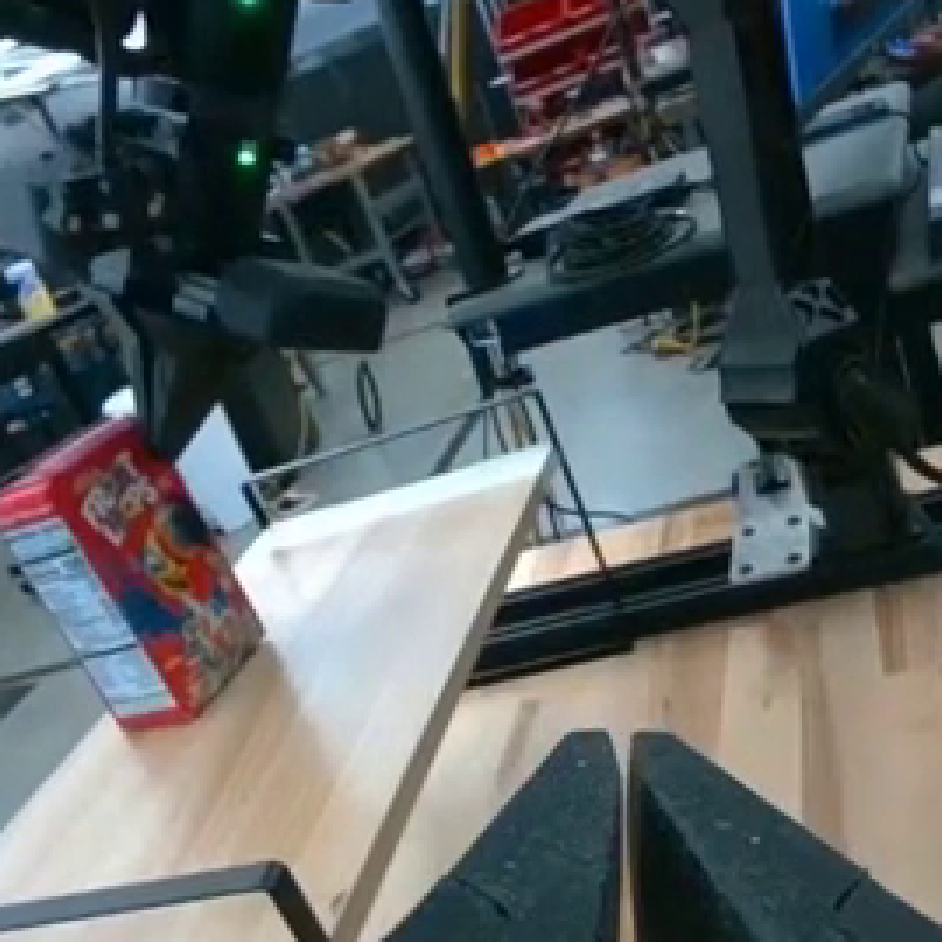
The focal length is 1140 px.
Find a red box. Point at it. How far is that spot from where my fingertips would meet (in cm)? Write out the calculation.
Where the fingertips would meet: pixel (623, 780), depth ≈ 11.0 cm
Red box: pixel (99, 520), depth ≈ 47.5 cm
Forward = object depth − fingertip depth = 47.5 − 11.0 = 36.5 cm
Right of the fingertips ≈ -18.5 cm
Down from the fingertips ≈ -4.5 cm
Total distance = √(forward² + right² + down²) = √(36.5² + (-18.5)² + (-4.5)²) = 41.2 cm
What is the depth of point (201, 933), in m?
0.35
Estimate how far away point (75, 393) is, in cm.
394.6
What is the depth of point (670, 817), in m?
0.09
